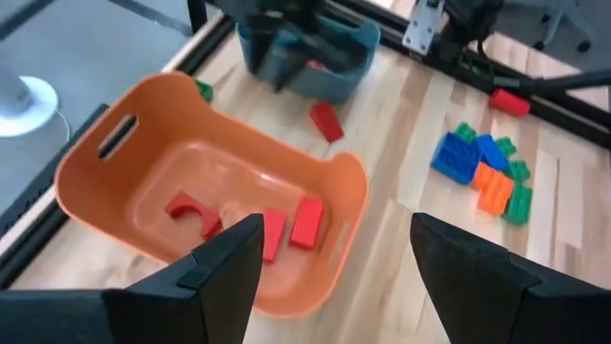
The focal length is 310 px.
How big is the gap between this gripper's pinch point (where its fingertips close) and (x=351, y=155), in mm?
232

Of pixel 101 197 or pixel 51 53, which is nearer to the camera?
pixel 101 197

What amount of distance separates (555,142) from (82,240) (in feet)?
2.481

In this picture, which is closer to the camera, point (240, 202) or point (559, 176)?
point (240, 202)

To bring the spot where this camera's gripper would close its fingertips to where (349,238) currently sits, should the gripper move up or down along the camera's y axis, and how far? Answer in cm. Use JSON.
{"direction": "down", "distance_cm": 4.2}

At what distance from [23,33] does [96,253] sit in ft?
5.634

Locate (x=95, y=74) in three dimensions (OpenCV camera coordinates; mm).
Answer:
(-989, -469, 1422)

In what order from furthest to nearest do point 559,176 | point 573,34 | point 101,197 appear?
point 573,34
point 559,176
point 101,197

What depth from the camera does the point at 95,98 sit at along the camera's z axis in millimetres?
1371

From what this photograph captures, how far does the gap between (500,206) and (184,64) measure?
0.528m

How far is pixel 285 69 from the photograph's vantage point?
1.081 feet

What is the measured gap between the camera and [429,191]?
47.2 centimetres

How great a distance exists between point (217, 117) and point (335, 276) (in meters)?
0.238

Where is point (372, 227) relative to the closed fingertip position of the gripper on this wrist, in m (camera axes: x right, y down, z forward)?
(0.080, 0.055, 0.324)

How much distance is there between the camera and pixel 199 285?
0.060 m

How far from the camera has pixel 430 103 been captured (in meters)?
0.545

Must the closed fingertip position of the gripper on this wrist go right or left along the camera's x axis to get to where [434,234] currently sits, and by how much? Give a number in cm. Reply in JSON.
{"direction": "right", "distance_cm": 2.6}

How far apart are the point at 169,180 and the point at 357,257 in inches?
10.63

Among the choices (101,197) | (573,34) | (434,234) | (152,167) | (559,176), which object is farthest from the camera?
(573,34)

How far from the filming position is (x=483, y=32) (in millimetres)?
495

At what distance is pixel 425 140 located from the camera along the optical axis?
0.510 m

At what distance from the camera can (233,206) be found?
41.0 cm

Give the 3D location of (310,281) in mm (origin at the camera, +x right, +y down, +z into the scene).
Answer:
(3, 130, 377)

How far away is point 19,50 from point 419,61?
178.0 cm

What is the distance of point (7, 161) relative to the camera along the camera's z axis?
3.934 ft

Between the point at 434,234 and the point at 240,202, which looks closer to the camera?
the point at 434,234

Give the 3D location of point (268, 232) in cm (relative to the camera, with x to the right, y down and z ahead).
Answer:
(-4.8, 7.0, 37.4)
